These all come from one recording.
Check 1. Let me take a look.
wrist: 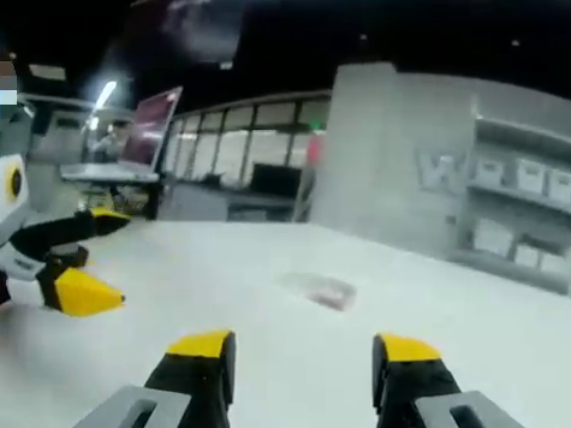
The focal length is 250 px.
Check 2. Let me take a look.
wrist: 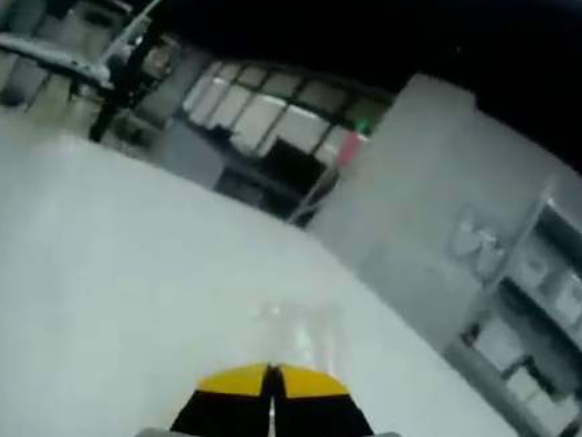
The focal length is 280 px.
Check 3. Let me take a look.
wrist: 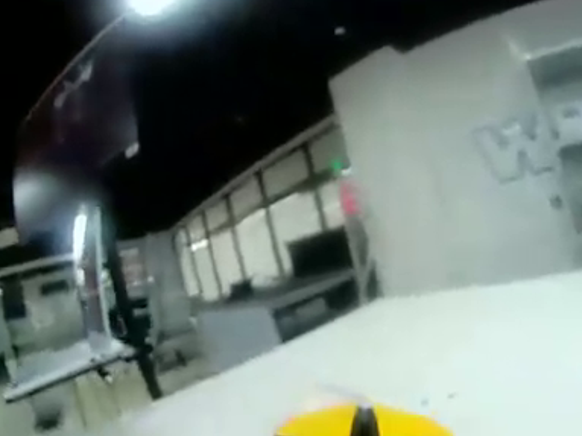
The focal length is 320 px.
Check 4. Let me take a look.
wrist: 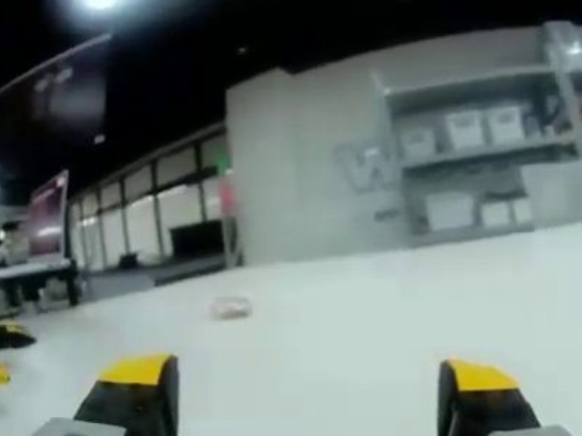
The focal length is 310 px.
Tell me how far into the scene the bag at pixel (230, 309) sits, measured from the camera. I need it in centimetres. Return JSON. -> {"value_cm": 48.9}
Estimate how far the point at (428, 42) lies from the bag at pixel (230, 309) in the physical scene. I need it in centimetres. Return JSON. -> {"value_cm": 314.1}
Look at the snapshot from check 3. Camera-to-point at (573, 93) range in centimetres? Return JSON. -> {"value_cm": 151.4}
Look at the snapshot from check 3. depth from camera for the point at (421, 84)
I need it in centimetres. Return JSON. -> {"value_cm": 244.2}
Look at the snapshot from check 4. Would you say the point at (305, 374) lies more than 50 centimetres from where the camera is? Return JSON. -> {"value": false}
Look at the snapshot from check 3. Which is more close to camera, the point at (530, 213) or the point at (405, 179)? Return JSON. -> {"value": "point at (530, 213)"}
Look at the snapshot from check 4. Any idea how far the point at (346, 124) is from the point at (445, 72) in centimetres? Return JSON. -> {"value_cm": 114.1}
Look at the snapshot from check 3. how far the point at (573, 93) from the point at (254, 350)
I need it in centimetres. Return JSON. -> {"value_cm": 301.1}
